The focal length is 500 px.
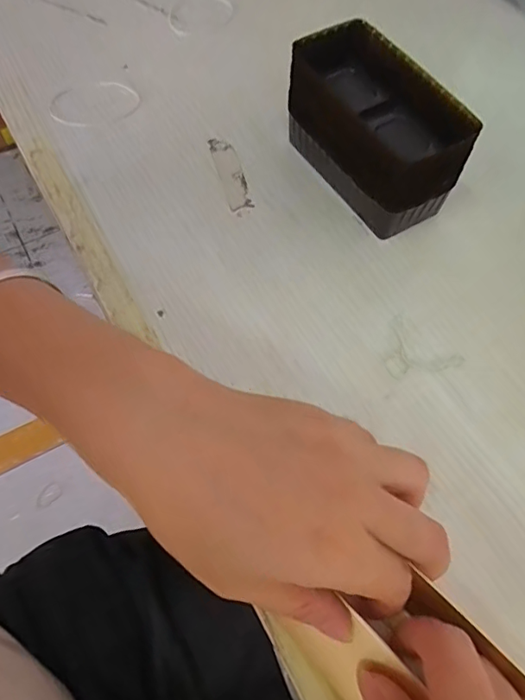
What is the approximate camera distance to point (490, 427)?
10.05 inches

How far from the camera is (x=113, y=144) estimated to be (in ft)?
1.119

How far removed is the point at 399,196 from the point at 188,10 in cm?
29.6

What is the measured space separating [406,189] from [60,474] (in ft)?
2.950

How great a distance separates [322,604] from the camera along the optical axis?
0.187 m

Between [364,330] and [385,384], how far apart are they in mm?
35

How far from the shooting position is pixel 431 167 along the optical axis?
0.272 m

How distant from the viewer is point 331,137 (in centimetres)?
31.5

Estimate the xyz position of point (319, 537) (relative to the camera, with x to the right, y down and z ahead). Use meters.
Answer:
(0.018, 0.060, 0.162)

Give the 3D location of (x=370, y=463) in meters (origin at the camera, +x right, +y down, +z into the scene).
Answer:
(0.039, 0.041, 0.182)

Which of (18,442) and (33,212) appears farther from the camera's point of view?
(33,212)

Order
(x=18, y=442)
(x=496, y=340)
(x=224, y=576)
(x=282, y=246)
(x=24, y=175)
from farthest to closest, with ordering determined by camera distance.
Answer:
(x=24, y=175), (x=18, y=442), (x=282, y=246), (x=496, y=340), (x=224, y=576)

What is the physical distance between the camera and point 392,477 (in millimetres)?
185

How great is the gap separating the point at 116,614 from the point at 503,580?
259 mm

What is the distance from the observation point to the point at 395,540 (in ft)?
0.571

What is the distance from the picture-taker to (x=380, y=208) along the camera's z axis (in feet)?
0.979

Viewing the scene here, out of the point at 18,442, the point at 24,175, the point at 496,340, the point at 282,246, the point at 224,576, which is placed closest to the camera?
the point at 224,576

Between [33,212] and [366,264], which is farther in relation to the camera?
[33,212]

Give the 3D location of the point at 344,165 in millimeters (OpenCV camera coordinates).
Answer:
(51, -115, 313)

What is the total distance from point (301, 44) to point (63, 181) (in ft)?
0.562

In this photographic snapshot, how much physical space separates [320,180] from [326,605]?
0.252 meters

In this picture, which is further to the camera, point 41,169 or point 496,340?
point 41,169

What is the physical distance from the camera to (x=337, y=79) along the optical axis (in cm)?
30.8
